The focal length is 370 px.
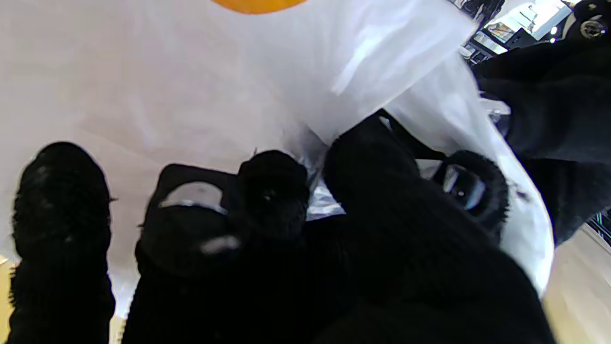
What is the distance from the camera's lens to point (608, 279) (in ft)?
2.954

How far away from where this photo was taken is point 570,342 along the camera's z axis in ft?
2.342

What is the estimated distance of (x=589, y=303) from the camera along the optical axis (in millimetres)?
808

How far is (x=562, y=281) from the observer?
807mm

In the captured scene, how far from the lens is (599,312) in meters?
0.805
